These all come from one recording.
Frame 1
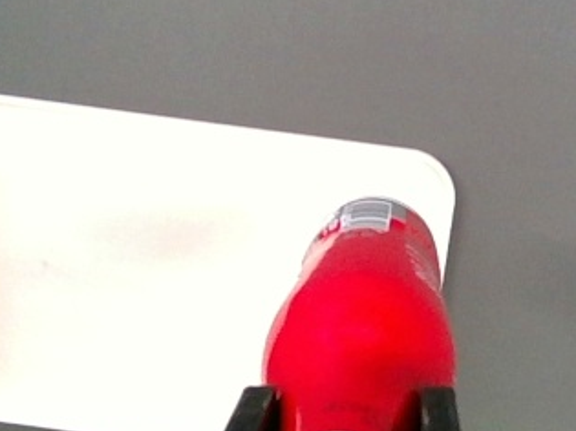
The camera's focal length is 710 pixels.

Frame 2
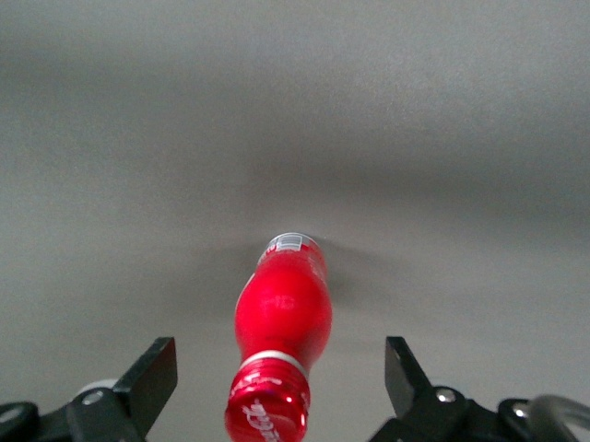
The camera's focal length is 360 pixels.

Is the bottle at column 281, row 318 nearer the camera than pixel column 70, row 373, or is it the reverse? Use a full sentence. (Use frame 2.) Checking the bottle at column 281, row 318 against pixel column 70, row 373, the one with less depth is the bottle at column 281, row 318.
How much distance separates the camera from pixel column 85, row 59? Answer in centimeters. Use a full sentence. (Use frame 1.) Pixel column 85, row 59 appears at a camera distance of 52.0 centimeters.
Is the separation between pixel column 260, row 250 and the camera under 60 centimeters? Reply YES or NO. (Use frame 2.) YES
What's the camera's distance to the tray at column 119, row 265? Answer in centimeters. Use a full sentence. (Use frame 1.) The tray at column 119, row 265 is at a depth of 55.9 centimeters.
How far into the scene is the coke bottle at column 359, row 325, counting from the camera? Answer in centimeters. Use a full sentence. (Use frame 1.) The depth of the coke bottle at column 359, row 325 is 15.9 centimeters.
